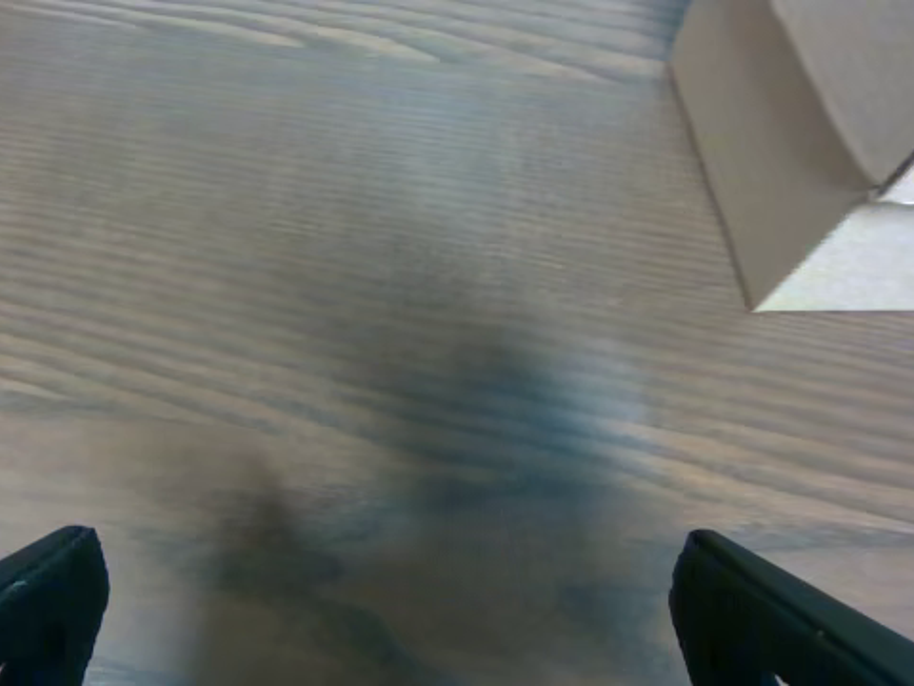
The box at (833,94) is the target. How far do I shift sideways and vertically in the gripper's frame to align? Aligning the claw with the box at (833,94) in the gripper's own frame takes 12.3 centimetres right and 6.0 centimetres up.
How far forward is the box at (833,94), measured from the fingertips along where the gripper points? The approach depth from the fingertips to the box at (833,94) is about 10.9 centimetres.
